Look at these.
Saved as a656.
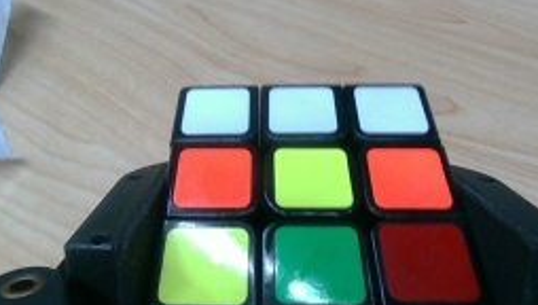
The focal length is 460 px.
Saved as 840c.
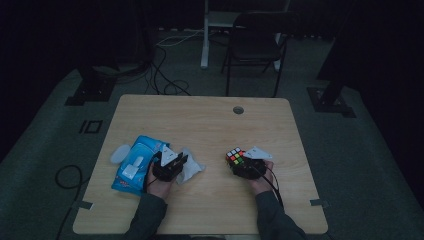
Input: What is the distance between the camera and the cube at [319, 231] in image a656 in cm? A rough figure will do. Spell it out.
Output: eight centimetres
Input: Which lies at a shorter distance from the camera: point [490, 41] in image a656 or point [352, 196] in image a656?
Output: point [352, 196] in image a656
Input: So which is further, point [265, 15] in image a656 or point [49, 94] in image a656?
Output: point [265, 15] in image a656
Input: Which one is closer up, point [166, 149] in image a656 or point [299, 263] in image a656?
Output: point [299, 263] in image a656
